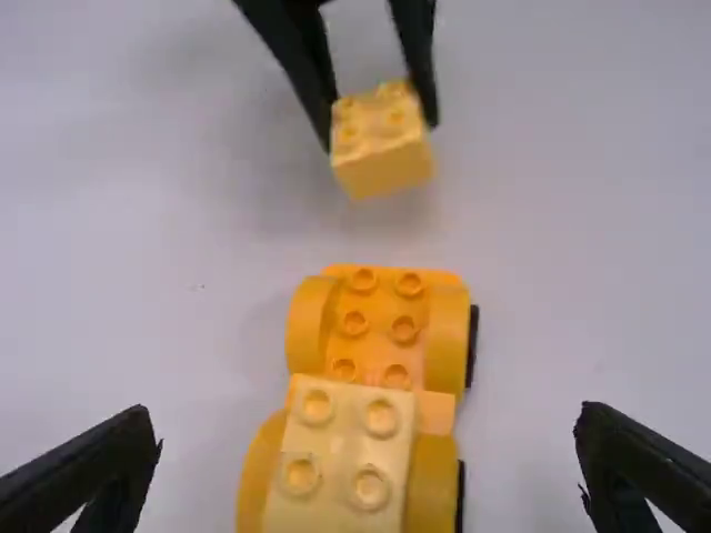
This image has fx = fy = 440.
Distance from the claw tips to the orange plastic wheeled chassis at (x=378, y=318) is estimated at 5.2 centimeters.
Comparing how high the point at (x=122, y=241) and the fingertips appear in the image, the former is higher.
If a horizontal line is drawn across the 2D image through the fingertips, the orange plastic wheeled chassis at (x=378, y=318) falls above it.
